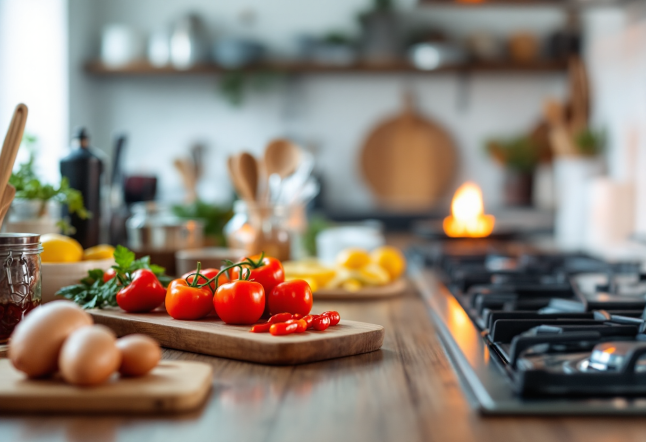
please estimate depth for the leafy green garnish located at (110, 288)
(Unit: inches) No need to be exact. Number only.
45
